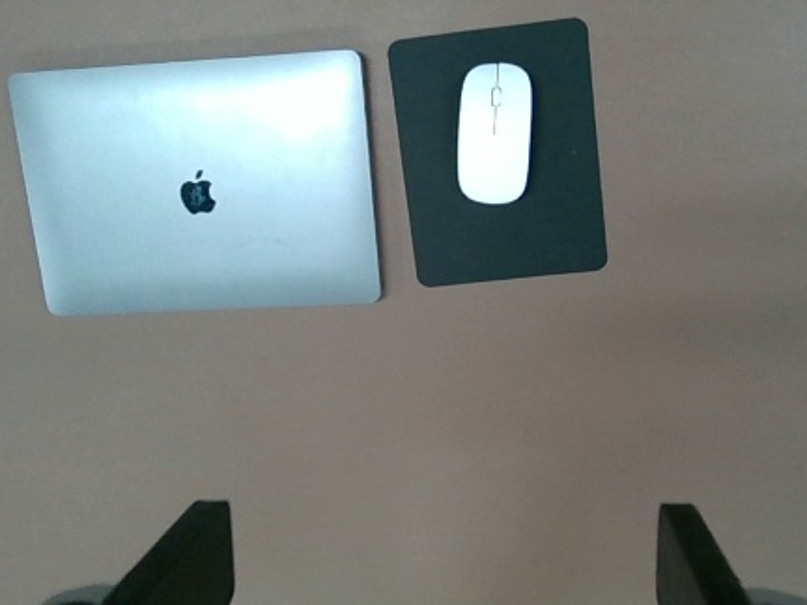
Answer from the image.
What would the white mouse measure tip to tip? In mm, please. 112 mm
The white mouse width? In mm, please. 57 mm
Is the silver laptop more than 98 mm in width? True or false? True
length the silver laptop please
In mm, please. 303 mm
